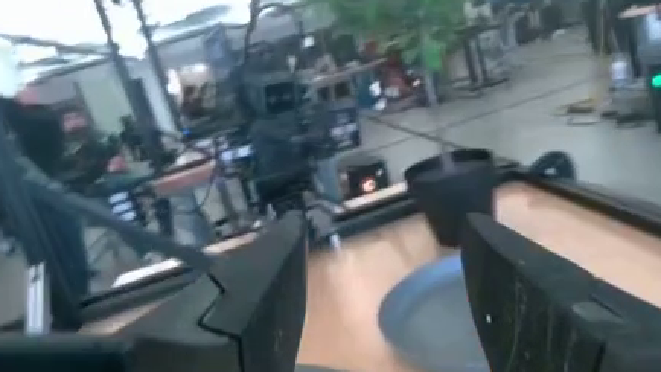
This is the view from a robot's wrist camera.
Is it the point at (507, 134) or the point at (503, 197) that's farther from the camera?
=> point at (507, 134)
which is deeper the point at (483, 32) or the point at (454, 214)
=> point at (483, 32)
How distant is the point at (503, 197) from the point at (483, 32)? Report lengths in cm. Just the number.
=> 464
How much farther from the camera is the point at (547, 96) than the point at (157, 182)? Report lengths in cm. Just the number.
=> 281
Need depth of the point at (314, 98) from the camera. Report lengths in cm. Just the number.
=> 65
